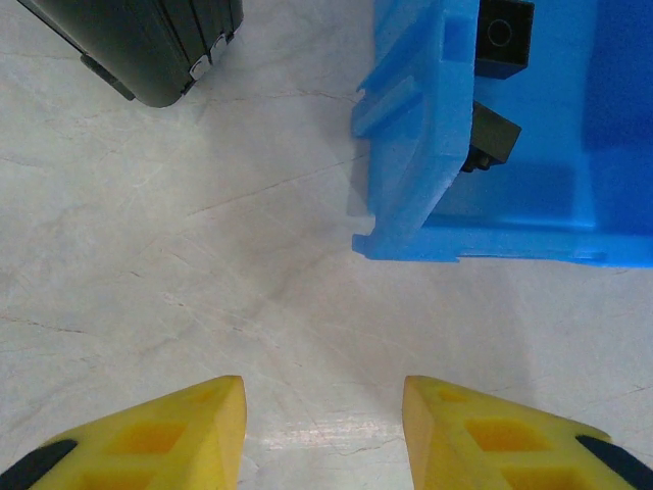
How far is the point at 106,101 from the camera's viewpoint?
0.197 m

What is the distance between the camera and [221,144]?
207 mm

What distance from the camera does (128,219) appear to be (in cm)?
20.3

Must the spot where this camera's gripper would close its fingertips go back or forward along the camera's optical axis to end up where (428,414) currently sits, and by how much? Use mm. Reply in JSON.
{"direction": "back", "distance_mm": 20}

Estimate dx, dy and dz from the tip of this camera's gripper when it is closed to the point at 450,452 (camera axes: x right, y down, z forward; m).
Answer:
(0.019, -0.003, -0.031)

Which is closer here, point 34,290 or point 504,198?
point 34,290

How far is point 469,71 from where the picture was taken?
0.108 meters

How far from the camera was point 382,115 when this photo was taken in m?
0.160

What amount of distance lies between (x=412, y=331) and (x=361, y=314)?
0.032m

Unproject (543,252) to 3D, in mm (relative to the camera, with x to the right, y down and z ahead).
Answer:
(101, 3, 181)

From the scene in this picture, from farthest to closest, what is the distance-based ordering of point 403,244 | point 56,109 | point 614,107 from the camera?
point 614,107, point 56,109, point 403,244

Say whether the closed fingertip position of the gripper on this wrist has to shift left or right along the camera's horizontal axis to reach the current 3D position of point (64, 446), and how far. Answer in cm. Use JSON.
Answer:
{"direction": "left", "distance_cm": 4.1}

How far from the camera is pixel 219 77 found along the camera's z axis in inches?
8.04

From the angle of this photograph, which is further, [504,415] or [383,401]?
[383,401]

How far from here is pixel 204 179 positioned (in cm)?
20.7

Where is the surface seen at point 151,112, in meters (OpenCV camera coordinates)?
(-0.085, -0.067, 0.201)

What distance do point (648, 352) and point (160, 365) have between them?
302 millimetres

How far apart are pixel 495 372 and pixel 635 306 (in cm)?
10.3

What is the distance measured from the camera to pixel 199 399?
0.078 metres

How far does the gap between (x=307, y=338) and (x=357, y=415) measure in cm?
5.6

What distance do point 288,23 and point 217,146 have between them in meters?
0.074

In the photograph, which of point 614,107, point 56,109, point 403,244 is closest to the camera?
point 403,244

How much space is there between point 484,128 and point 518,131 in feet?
0.060

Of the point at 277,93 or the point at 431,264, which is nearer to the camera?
the point at 277,93

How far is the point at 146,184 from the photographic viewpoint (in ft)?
0.666

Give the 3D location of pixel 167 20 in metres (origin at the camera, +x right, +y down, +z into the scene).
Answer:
(-0.050, -0.074, 0.129)

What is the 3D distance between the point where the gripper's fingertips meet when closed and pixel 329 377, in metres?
0.139
